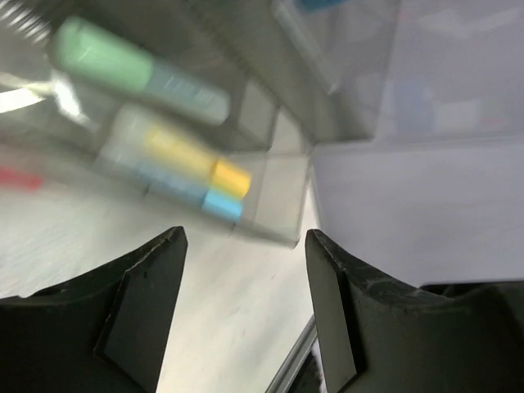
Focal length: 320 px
To place the green highlighter at pixel (88, 52) at the yellow marker at pixel (230, 179), the robot would have to move it horizontally to the right in the image.
the green highlighter at pixel (88, 52) is the destination; in depth from the camera, the yellow marker at pixel (230, 179) goes closer
In this shot, the vertical image direction of the yellow marker at pixel (230, 179) with respect to the green highlighter at pixel (88, 52) is down.
